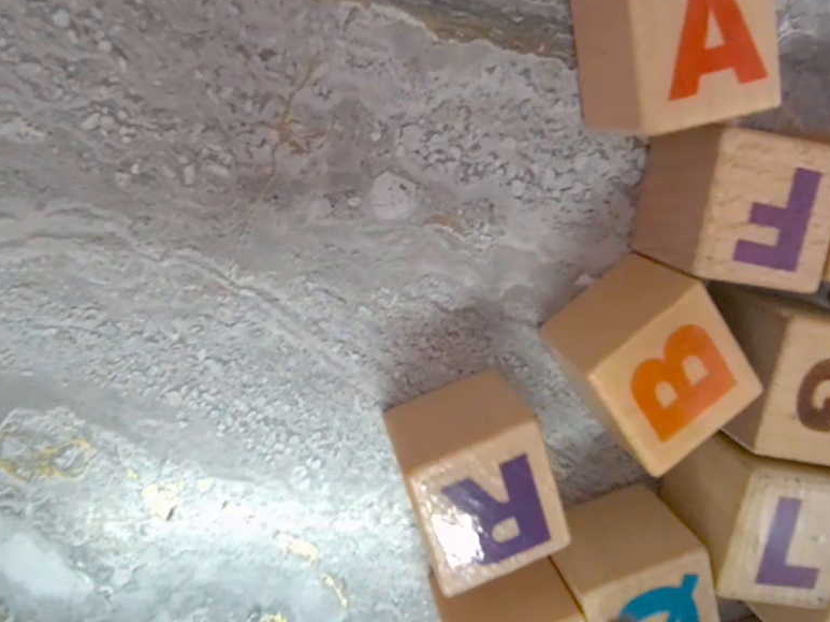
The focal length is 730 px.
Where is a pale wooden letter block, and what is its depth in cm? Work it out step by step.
Location: (650, 357)
Edges: (592, 407), (715, 307)
Apparent span = sqrt((715 - 592)**2 + (407 - 307)**2) = 159 px
Actual span ~ 3.1 cm
Depth = focal length * actual span / apparent span = 730 * 3.1 / 159 = 14.2 cm
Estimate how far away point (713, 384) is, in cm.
15.0
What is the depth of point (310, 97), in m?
0.157
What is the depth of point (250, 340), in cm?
16.5
